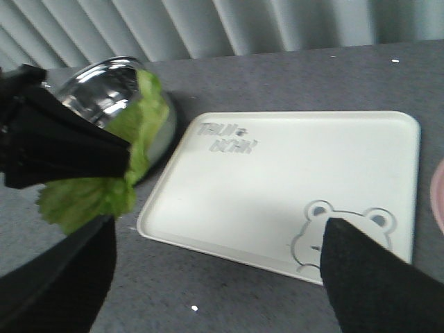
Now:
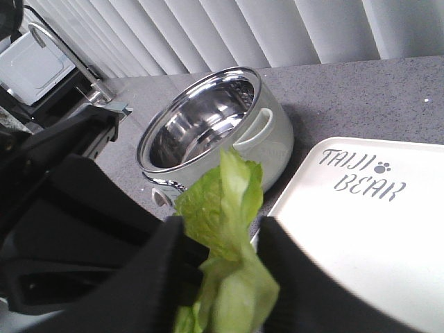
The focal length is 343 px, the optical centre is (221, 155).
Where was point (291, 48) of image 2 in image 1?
[167, 45]
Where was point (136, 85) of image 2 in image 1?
hidden
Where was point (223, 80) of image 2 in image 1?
[111, 67]
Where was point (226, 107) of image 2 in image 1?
[116, 93]
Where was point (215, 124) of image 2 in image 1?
[107, 108]
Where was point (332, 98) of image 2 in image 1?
[203, 85]
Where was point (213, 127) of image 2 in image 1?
[105, 110]
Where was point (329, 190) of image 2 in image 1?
[205, 152]
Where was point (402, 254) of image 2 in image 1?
[255, 184]
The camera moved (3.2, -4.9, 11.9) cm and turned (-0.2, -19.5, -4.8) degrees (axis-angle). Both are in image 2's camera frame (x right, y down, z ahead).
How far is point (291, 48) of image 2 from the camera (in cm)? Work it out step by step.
Match in image 1: (167, 45)
Lens distortion: small
Corrected for the turn = (167, 45) rotated by (0.2, 19.5, 4.8) degrees = (294, 43)
Shift in y = 43 − 48 = -5 px, too small to triangulate
Depth ≈ 76.1 cm
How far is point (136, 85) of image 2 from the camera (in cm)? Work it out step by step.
Match in image 1: hidden, so can't triangulate
Depth ≈ 132.9 cm
